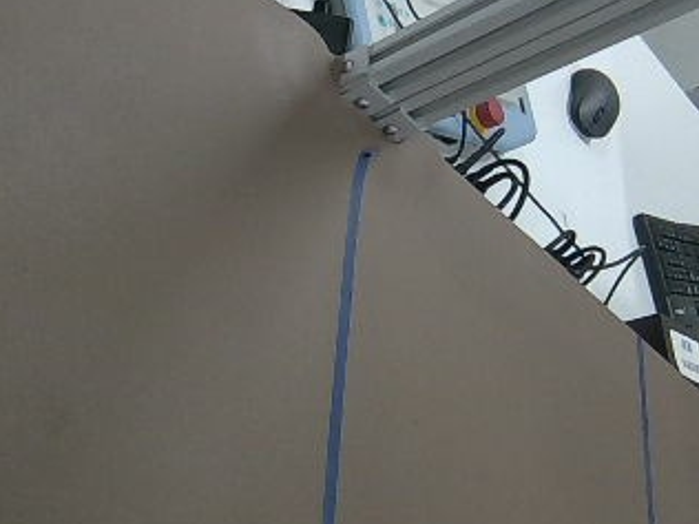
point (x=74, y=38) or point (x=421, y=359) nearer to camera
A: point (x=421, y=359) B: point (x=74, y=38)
B: point (x=74, y=38)
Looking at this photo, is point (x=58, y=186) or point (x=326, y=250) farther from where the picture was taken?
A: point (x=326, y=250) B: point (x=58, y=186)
A: point (x=326, y=250)
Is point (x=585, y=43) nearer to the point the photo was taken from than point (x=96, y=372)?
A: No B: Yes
A: No
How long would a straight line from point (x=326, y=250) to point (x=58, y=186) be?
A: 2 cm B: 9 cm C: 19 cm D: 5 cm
C: 19 cm
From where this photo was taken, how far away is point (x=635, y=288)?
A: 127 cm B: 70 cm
A: 127 cm
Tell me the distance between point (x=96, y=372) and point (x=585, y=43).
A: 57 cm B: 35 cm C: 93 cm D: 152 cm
B: 35 cm
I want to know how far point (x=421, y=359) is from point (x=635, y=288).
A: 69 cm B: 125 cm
A: 69 cm
